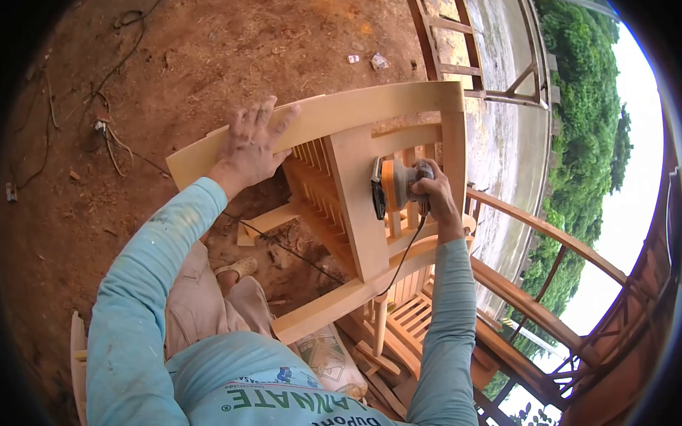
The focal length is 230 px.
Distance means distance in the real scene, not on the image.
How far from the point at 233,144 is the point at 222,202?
0.10 m

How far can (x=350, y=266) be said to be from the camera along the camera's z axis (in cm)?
75.8

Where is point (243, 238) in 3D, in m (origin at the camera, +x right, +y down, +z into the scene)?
(-0.556, 0.141, 1.203)

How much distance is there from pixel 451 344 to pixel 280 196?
1155 millimetres

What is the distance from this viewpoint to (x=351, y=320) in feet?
5.29

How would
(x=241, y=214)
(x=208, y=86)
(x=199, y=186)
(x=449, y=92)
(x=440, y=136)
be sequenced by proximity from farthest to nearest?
(x=241, y=214) > (x=208, y=86) > (x=440, y=136) > (x=449, y=92) > (x=199, y=186)

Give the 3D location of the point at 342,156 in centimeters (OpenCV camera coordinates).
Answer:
(0.3, -11.9, 47.4)

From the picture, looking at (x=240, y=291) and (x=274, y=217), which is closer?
(x=240, y=291)

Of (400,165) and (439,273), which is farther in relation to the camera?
(400,165)

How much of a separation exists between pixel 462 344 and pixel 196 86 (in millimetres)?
1335

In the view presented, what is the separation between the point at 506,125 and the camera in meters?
2.83

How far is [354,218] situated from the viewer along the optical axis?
0.55 m

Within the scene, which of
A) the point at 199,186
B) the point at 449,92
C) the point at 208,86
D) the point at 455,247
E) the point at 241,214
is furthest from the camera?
the point at 241,214

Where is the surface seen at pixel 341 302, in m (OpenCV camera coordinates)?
(0.000, 0.267, 0.643)

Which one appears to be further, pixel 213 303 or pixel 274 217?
pixel 274 217

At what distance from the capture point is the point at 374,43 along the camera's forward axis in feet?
3.92

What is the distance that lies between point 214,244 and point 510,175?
4744 millimetres

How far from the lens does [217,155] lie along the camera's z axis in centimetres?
32.2

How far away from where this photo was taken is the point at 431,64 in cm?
94.2

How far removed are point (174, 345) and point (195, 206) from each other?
0.35 m

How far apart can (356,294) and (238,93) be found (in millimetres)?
1053

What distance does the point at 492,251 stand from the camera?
409.5 cm

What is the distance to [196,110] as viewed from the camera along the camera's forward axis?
0.87 meters
